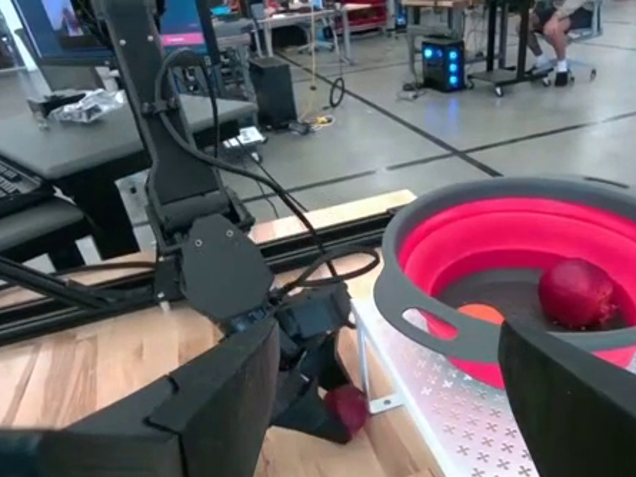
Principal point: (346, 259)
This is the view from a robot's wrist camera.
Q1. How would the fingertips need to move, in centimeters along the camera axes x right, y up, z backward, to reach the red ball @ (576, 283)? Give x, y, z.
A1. (15.6, 0.0, -22.3)

